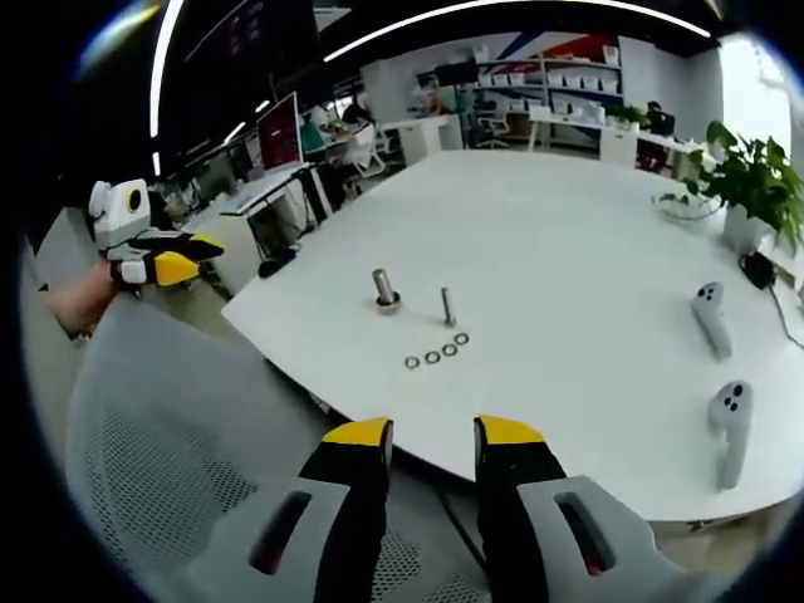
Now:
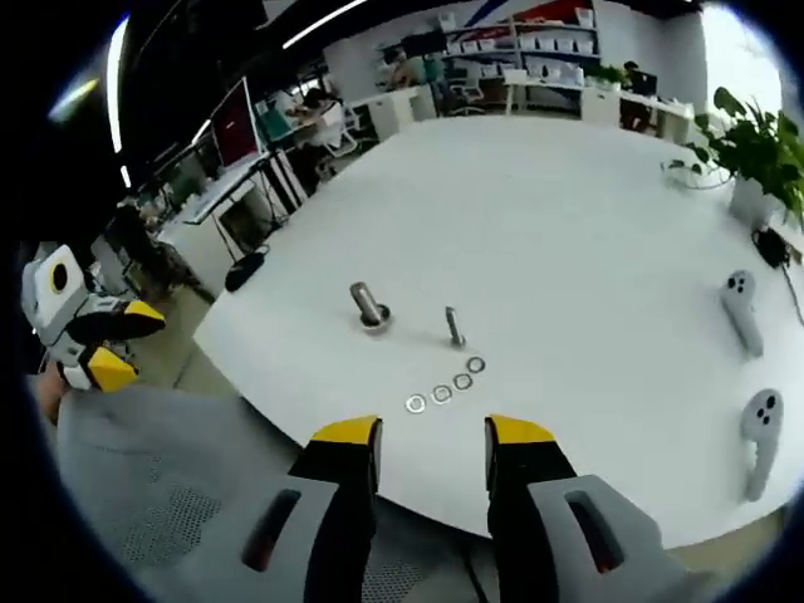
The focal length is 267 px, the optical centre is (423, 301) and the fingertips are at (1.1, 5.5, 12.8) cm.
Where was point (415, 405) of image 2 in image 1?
[411, 364]
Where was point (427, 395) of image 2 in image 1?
[421, 358]
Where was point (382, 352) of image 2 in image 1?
[390, 328]
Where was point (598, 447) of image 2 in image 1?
[566, 426]
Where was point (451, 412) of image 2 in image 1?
[440, 372]
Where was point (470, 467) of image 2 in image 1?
[450, 415]
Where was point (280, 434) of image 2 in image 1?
[299, 388]
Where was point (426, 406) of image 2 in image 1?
[419, 366]
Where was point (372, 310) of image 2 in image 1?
[387, 293]
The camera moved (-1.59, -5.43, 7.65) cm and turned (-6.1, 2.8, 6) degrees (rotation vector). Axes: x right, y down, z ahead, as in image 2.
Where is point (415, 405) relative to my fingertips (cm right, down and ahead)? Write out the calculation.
Match in image 1: (411, 364)
Lens distortion: small
Corrected for the turn = (411, 364) rotated by (6.1, -2.8, -6) degrees = (403, 336)
Parallax in y = 336 - 405 = -69 px
Pixels from centre = 336 - 301 = 35 px
Depth = (focal length · move down - pixels from centre · move ahead) / parallax = (267 · (-5.43) - 35 · 7.65) / (-69) = (-1449.81 - 267.75) / (-69) = -1717.56 / (-69) = 24.9 cm
Right of the camera ≈ -0.8 cm
Down from the camera ≈ 10.3 cm
From the fingertips = (right, down, depth) - fingertips = (-0.8, 10.3, 24.9) - (1.1, 5.5, 12.8) = (-1.9, 4.8, 12.1) cm
Would the fingertips close on that exact spot? no
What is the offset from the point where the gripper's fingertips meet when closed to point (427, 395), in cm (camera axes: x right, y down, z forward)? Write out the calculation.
Match in image 1: (421, 358)
Lens distortion: small
Corrected for the turn = (421, 358) rotated by (6.1, -2.8, -6) degrees = (412, 329)
Parallax in y = 329 - 395 = -66 px
Pixels from centre = 329 - 301 = 28 px
Depth = (focal length · move down - pixels from centre · move ahead) / parallax = (267 · (-5.43) - 28 · 7.65) / (-66) = (-1449.81 - 214.2) / (-66) = -1664.01 / (-66) = 25.2 cm
Right of the camera ≈ 0.5 cm
Down from the camera ≈ 9.3 cm
From the fingertips = (right, down, depth) - fingertips = (0.5, 9.3, 25.2) - (1.1, 5.5, 12.8) = (-0.6, 3.8, 12.4) cm
Would the fingertips close on that exact spot? no
